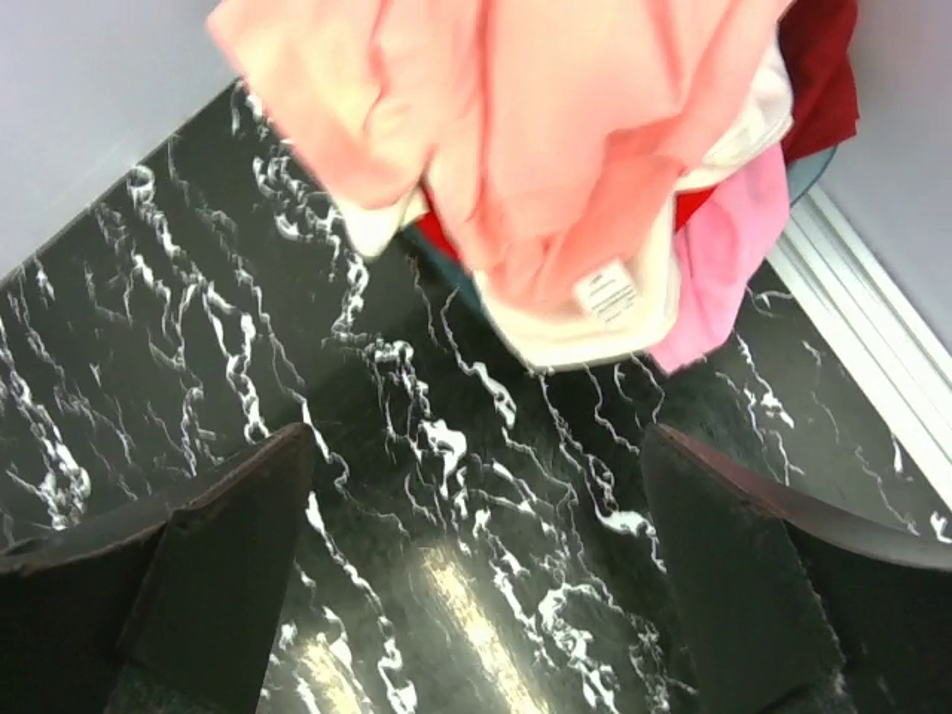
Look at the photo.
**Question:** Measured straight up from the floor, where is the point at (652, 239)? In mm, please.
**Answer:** It's 143 mm up.

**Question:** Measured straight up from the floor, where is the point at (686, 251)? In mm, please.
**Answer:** It's 97 mm up.

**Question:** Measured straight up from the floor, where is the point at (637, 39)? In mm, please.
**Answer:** Its height is 193 mm.

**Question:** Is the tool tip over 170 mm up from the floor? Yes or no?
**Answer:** yes

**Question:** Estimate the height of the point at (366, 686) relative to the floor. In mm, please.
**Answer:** It's 0 mm up.

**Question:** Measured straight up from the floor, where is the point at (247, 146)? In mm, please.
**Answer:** It's 0 mm up.

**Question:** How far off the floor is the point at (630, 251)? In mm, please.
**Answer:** It's 146 mm up.

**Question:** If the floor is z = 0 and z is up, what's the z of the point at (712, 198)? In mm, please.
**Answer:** Its height is 105 mm.

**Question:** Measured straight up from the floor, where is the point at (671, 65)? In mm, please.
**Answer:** Its height is 187 mm.

